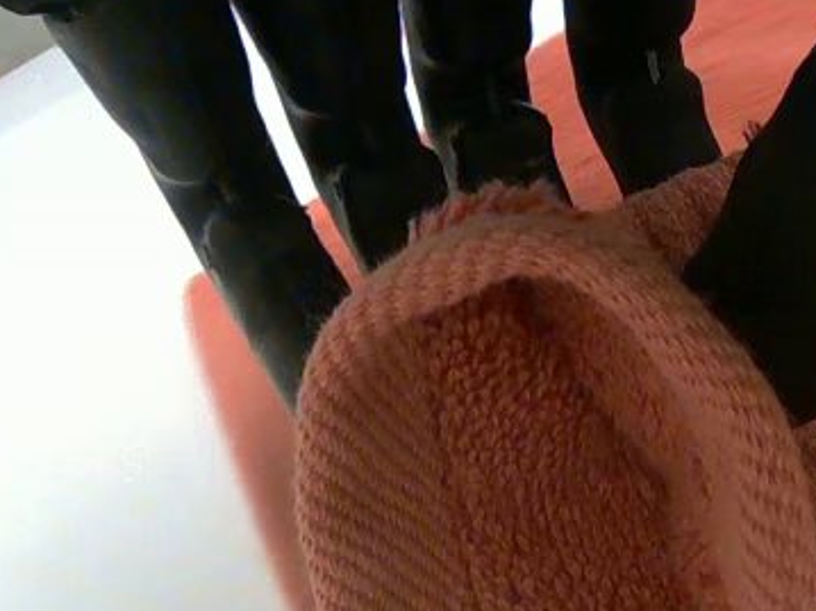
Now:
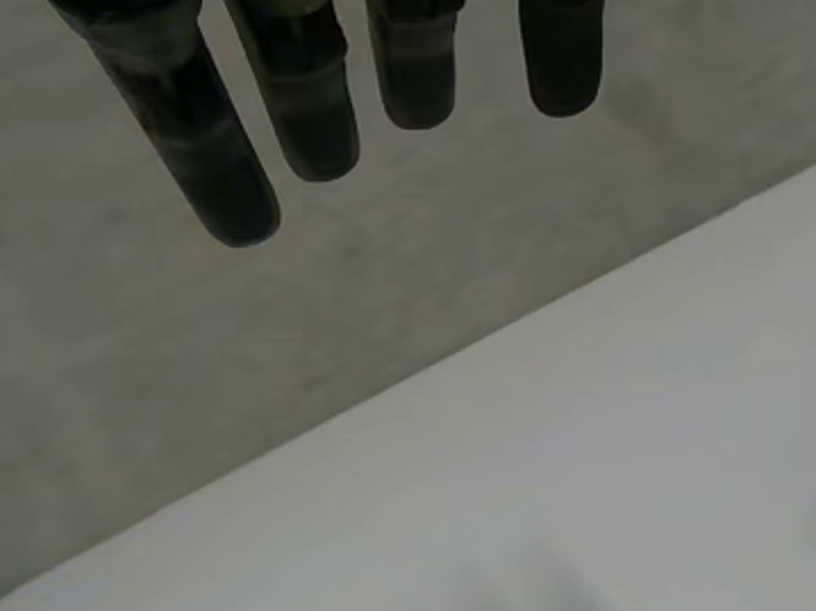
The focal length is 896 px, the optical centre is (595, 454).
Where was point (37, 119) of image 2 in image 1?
out of view
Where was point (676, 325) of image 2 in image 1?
out of view
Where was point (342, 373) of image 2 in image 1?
out of view
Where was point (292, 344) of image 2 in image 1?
out of view
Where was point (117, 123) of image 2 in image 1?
out of view
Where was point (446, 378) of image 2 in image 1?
out of view
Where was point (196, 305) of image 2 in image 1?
out of view
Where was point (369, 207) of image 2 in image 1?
out of view
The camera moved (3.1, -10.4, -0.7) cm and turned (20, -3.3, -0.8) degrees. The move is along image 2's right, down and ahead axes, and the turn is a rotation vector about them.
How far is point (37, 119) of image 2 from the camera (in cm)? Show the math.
Match in image 1: out of view, so can't triangulate
Depth ≈ 54.3 cm
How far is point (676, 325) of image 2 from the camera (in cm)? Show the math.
Match in image 1: out of view, so can't triangulate
Depth ≈ 55.6 cm
